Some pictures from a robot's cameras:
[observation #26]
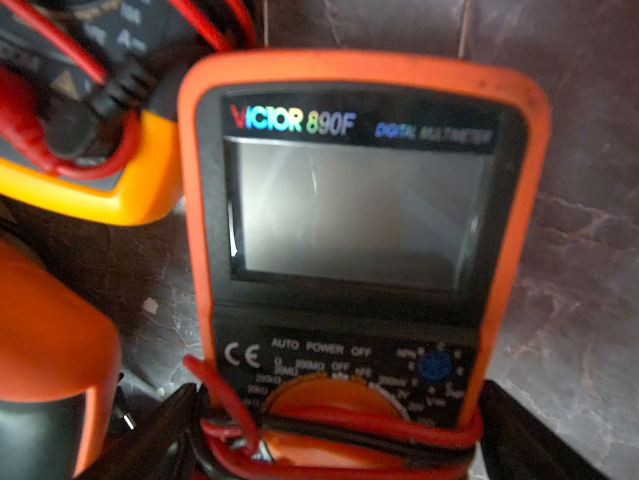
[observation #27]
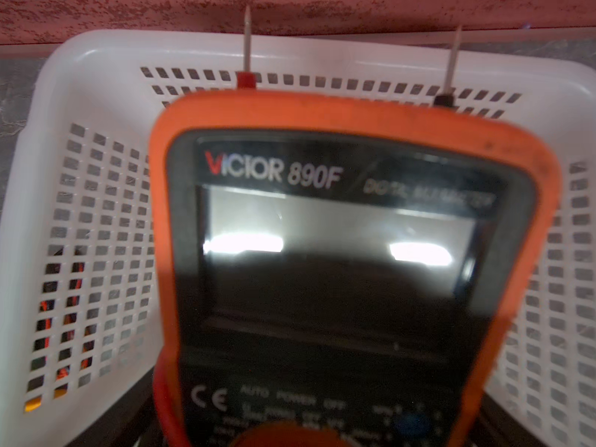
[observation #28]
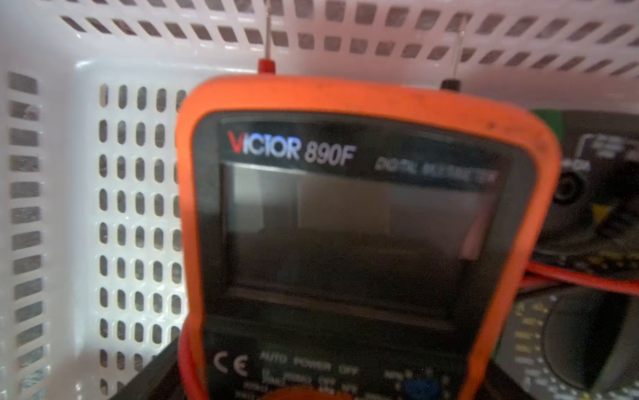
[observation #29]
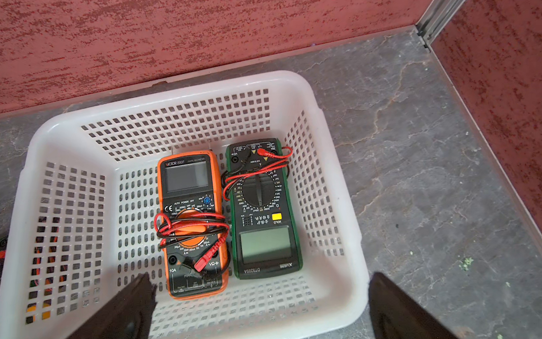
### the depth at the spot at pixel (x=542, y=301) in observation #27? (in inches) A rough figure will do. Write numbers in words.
seven inches

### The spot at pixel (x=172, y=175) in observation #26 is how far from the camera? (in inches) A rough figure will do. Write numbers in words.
three inches

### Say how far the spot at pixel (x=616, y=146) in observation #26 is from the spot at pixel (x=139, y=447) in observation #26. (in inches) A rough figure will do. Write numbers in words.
six inches

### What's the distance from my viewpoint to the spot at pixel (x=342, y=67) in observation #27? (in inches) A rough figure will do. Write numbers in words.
six inches

